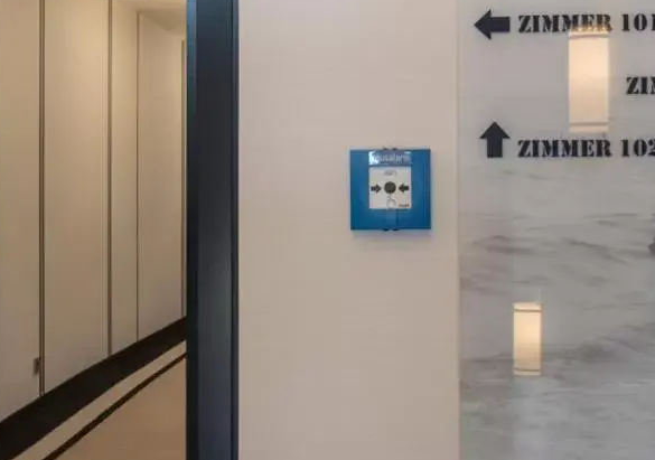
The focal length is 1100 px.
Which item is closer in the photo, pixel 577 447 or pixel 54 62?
pixel 577 447

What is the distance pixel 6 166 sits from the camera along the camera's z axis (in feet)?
18.9

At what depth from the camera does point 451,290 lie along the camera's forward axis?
6.17 ft

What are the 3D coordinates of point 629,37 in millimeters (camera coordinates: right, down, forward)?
(508, -324, 1862)

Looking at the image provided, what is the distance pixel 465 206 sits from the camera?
6.14 ft

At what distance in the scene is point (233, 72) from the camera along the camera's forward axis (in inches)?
73.9

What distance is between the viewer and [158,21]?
360 inches

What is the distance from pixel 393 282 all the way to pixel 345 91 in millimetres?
338

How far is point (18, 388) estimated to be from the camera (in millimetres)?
5916

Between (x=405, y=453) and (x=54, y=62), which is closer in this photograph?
(x=405, y=453)

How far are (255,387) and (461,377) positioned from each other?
0.35 meters

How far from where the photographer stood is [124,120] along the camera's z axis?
26.9ft

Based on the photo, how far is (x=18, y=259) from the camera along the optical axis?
595cm

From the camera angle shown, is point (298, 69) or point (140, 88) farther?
point (140, 88)

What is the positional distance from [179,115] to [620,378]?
28.4ft

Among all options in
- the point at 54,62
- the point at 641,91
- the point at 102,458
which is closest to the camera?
the point at 641,91

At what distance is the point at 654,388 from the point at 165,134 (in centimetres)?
804

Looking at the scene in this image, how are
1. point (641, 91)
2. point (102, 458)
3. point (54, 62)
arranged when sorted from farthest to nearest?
point (54, 62), point (102, 458), point (641, 91)

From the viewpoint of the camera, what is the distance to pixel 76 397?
6.60 m

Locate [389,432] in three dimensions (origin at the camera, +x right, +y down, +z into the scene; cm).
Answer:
(11, 35, 189)

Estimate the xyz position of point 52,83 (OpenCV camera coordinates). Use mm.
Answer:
(-1640, -872, 6509)

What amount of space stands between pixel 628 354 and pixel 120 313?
6547 millimetres

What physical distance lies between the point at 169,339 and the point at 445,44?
7832mm
